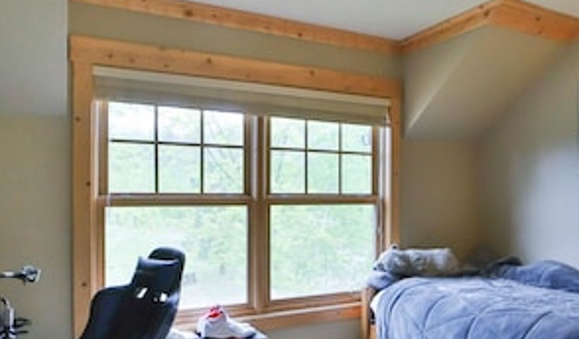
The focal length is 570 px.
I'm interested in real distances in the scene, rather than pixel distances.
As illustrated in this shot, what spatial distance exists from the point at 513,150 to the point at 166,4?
2372 mm

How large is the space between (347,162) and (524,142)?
4.07 ft

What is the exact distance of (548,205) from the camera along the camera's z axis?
11.6 ft

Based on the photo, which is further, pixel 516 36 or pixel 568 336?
pixel 516 36

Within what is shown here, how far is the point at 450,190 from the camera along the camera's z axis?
4101mm

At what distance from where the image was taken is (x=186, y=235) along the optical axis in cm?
344

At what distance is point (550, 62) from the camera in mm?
3587

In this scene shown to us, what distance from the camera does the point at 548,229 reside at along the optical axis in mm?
3536

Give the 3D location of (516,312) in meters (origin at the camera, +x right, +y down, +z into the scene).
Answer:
(1.06, 0.66, 2.45)

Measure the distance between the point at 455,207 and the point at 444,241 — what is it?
28 cm

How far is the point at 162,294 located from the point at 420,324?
1338 mm

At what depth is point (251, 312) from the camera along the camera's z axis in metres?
3.51

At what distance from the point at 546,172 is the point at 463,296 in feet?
4.12

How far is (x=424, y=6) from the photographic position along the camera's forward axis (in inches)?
127

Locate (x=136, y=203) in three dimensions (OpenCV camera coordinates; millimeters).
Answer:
(-797, 205, 3300)

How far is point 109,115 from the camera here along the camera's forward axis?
3279 mm

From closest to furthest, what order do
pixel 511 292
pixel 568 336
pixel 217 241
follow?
pixel 568 336, pixel 511 292, pixel 217 241

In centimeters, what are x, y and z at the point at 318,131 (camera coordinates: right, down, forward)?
(21, -24, 383)

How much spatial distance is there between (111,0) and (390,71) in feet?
5.72

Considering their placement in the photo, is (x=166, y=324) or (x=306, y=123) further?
(x=306, y=123)

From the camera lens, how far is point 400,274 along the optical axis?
139 inches

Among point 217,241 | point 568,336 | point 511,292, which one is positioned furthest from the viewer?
point 217,241

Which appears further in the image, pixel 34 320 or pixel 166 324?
pixel 34 320
